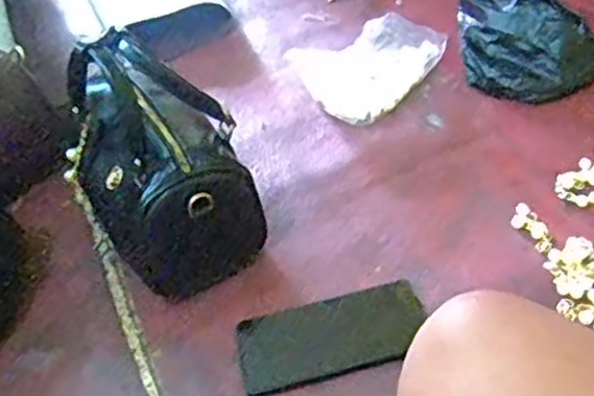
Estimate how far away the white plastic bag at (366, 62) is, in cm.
90.7
